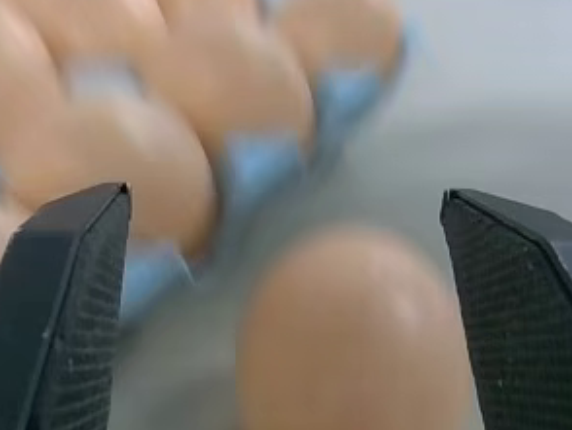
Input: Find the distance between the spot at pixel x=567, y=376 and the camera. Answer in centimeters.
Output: 7.1
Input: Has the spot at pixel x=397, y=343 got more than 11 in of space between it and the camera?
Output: No.
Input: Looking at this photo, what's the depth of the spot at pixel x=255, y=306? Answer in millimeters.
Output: 144
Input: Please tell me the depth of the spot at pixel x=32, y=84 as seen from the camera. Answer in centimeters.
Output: 17.6
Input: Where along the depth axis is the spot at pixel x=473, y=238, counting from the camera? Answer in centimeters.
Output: 9.8
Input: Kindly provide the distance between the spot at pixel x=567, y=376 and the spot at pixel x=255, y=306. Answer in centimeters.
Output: 7.9
